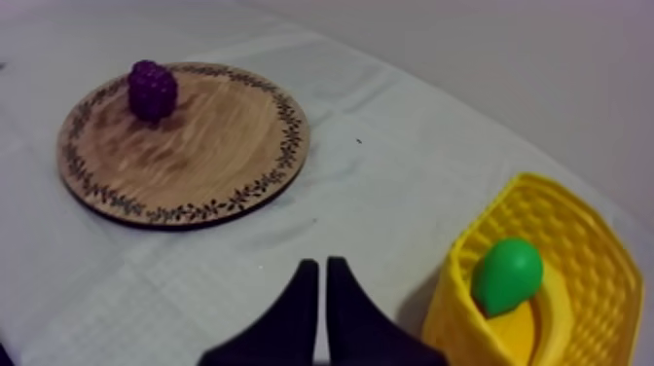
The depth of the grapes at x=153, y=90 is 39 centimeters.
The straight-line distance between the board at x=214, y=147 and the spot at pixel x=258, y=240 is 13 centimeters.
For the spot at pixel x=565, y=128 versus the basket at x=574, y=243, closer to the camera is the basket at x=574, y=243.
Looking at the board at x=214, y=147 and the spot at pixel x=44, y=201, the camera sits closer to the spot at pixel x=44, y=201.
The spot at pixel x=580, y=113 appears at a camera distance of 53 centimeters.
